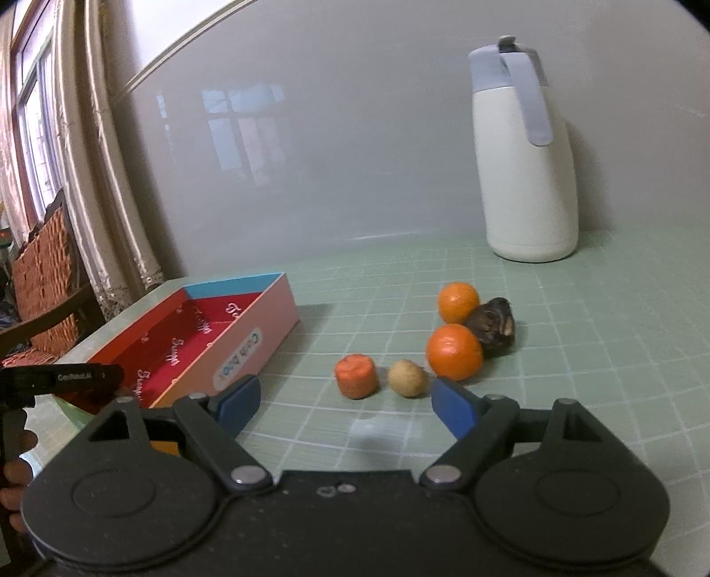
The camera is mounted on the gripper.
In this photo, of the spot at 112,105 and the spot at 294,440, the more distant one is the spot at 112,105.
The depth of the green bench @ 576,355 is two hundred three millimetres.
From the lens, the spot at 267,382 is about two hundred seventy-nine millimetres away.
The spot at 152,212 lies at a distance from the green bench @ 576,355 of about eight hundred ninety millimetres.
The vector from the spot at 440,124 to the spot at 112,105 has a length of eight hundred thirty-five millimetres.
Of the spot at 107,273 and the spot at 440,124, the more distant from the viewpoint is the spot at 107,273.
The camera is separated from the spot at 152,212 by seven hundred sixteen millimetres.
